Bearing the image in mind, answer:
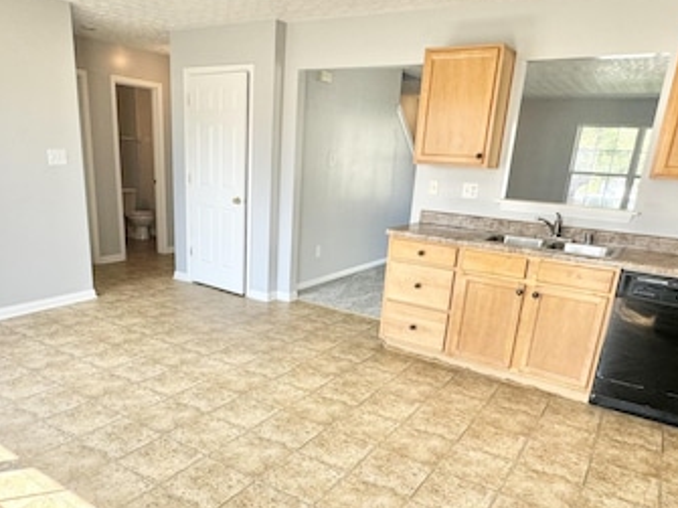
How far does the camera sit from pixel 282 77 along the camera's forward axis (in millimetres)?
4740

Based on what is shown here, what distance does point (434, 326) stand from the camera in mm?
3655

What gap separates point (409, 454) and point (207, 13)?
12.7 ft

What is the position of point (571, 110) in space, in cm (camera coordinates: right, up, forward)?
(154, 92, 370)

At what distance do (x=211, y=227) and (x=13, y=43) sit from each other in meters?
2.17

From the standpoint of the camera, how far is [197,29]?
16.4ft

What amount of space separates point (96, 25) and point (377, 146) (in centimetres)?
311

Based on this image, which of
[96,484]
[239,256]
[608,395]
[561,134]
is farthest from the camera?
[239,256]

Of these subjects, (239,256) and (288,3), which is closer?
(288,3)

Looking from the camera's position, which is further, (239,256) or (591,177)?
(239,256)

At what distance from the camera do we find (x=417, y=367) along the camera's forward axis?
3584mm

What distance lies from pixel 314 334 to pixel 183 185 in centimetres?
236

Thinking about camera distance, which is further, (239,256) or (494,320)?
(239,256)

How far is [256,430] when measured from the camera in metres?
2.55

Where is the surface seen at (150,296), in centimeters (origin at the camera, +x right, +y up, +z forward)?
(-186, -44, 485)

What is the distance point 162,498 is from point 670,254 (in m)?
3.30

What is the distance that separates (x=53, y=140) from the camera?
167 inches

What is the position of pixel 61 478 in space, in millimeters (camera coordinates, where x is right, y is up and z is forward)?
(-1213, -981, 2013)

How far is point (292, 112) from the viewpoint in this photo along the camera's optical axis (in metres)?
4.77

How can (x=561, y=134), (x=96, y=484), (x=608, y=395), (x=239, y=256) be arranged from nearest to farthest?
(x=96, y=484), (x=608, y=395), (x=561, y=134), (x=239, y=256)

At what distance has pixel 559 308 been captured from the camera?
319 cm

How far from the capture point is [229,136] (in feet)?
16.2

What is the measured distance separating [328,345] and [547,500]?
2.01 metres
